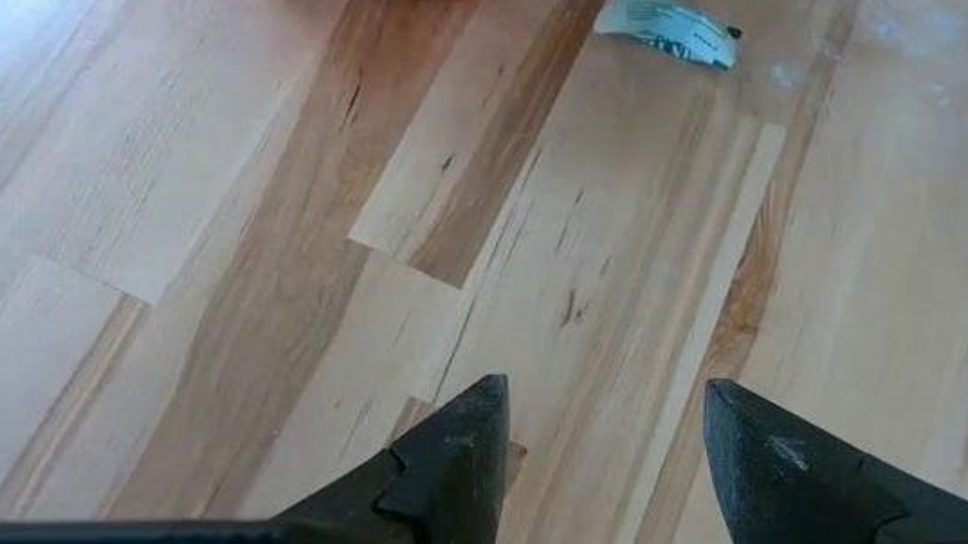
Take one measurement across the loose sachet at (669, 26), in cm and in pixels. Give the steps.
Physical size ~ 5.5 cm
Endpoints: (603, 6), (737, 47)
Size in the image = sqrt((737 - 603)**2 + (47 - 6)**2) = 140 px
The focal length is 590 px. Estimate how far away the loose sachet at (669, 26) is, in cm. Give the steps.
Depth = focal length * physical size / size in the image = 590 * 5.5 / 140 = 23.2 cm
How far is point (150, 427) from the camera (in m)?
0.181
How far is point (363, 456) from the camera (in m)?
0.187
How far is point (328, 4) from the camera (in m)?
0.217
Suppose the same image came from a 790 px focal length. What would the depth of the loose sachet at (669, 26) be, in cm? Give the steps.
Depth = focal length * physical size / size in the image = 790 * 5.5 / 140 = 31.0 cm
